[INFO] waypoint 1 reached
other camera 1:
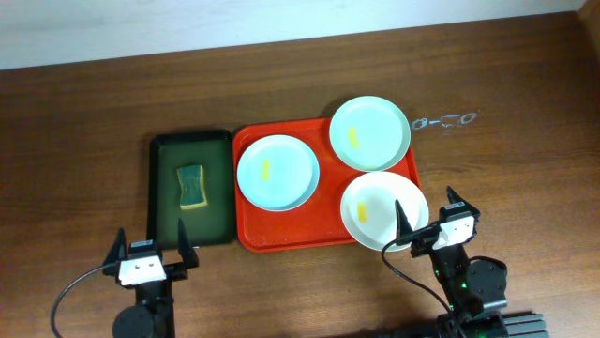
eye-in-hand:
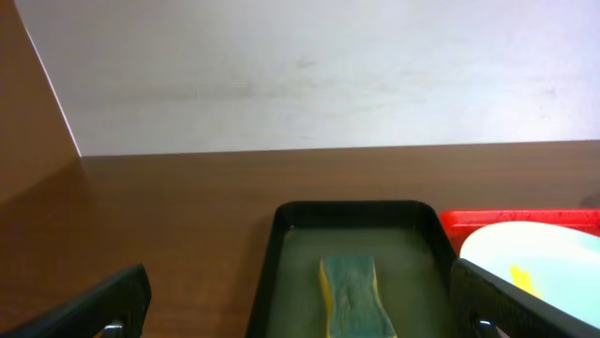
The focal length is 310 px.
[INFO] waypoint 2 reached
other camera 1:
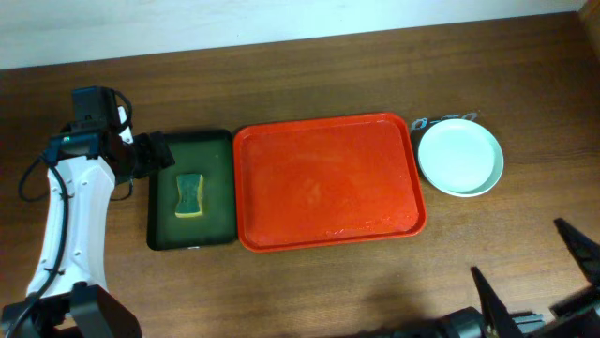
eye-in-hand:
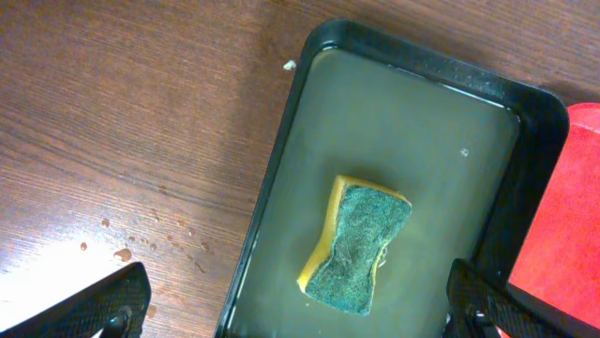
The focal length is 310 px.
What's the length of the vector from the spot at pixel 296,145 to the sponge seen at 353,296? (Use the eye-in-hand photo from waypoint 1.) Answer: 41.6 centimetres
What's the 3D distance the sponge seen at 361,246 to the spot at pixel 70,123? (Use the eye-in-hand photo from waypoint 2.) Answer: 23.8 centimetres
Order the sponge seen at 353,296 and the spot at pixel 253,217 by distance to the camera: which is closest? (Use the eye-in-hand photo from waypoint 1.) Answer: The sponge seen at 353,296
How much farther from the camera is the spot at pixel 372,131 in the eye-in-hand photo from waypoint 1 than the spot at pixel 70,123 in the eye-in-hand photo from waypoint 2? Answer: 39.0 centimetres
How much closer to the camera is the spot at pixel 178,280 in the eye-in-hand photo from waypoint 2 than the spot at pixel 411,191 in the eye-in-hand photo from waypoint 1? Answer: 22.4 centimetres
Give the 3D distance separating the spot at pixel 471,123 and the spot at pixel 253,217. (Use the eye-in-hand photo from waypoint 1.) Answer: 46.5 centimetres
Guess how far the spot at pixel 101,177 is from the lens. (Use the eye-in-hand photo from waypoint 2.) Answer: 23.6 centimetres
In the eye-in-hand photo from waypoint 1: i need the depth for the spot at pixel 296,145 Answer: 64.7 centimetres
